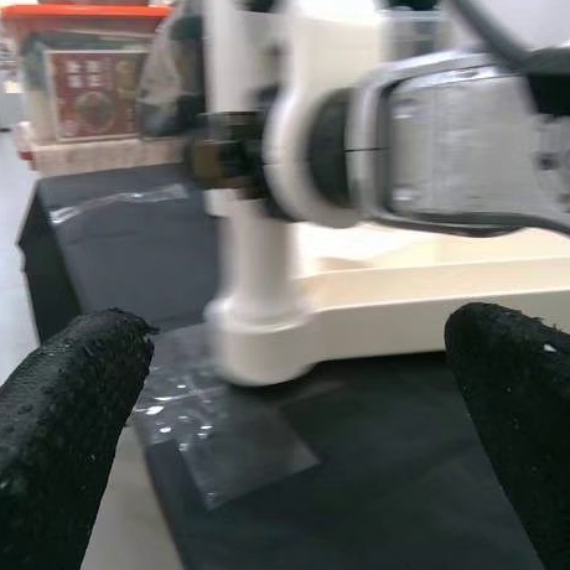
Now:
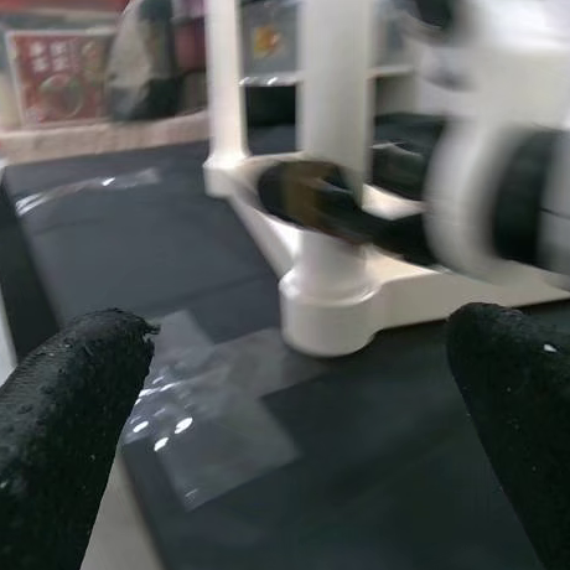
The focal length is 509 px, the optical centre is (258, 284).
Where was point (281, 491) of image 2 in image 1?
[298, 495]
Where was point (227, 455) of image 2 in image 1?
[247, 460]
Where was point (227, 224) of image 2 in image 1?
hidden
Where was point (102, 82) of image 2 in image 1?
[133, 99]
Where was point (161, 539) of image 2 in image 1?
[184, 535]
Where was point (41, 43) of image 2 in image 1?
[77, 61]
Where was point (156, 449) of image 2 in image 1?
[181, 450]
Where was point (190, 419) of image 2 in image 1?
[213, 424]
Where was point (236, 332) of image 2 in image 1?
hidden
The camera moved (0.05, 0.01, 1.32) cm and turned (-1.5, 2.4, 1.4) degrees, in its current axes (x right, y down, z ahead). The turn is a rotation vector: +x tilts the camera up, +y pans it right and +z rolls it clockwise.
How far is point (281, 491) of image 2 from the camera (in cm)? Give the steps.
In image 1: (298, 495)
Lens distortion: small
Corrected for the turn = (298, 495) rotated by (1.5, -2.4, -1.4) degrees = (281, 478)
Shift in y = 478 - 491 = -13 px
Pixels from centre = 478 - 284 = 194 px
Depth = (focal length × move down - pixels from centre × move ahead) / shift = (509 × 0.01 - 194 × 1.32) / (-13) = (5.09 - 256.08) / (-13) = -250.99 / (-13) = 19.3 cm
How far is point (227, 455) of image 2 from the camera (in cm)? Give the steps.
In image 1: (247, 460)
Lens distortion: small
Corrected for the turn = (247, 460) rotated by (1.5, -2.4, -1.4) degrees = (230, 446)
Shift in y = 446 - 455 = -9 px, too small to triangulate
Depth ≈ 22.1 cm
